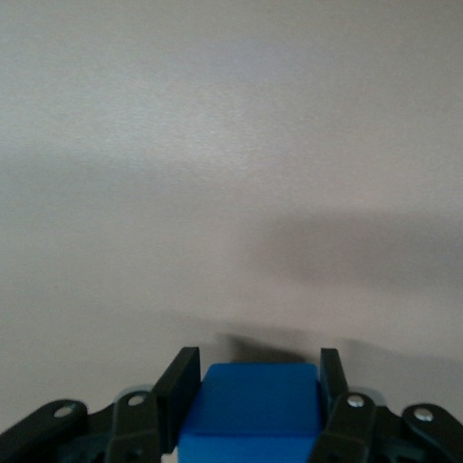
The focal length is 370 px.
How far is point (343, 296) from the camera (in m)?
0.168
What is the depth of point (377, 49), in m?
0.154
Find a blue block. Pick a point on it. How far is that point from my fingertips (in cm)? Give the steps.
Where the fingertips would meet: at (261, 368), depth ≈ 16.4 cm
Blue block: at (255, 412), depth ≈ 12.9 cm
Forward = object depth − fingertip depth = 12.9 − 16.4 = -3.5 cm
Right of the fingertips ≈ 0.0 cm
Down from the fingertips ≈ 0.3 cm
Straight-line distance = √(forward² + right² + down²) = √((-3.5)² + 0.0² + 0.3²) = 3.5 cm
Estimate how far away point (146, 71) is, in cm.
16.5
